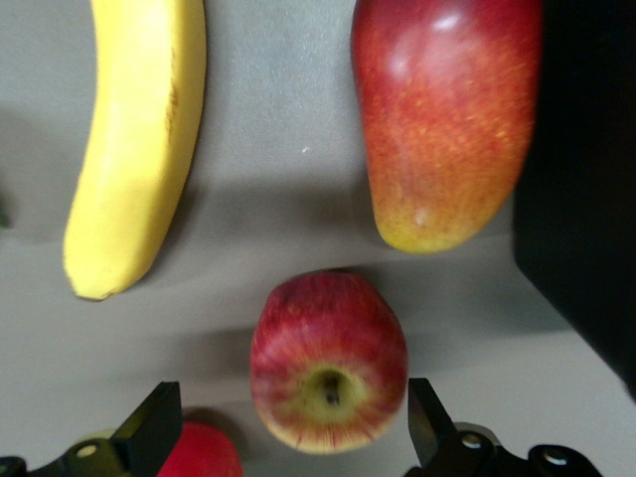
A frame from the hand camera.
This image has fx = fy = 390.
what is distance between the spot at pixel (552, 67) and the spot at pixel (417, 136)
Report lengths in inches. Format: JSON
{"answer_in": 2.2}

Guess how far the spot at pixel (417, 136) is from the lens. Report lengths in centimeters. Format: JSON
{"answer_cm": 12.5}

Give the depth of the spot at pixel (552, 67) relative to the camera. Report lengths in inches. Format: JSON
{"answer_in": 5.2}

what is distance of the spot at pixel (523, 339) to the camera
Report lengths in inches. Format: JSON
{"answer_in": 8.1}

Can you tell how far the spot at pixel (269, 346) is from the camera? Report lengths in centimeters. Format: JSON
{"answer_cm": 14.3}

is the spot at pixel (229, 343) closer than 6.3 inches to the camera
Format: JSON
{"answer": false}

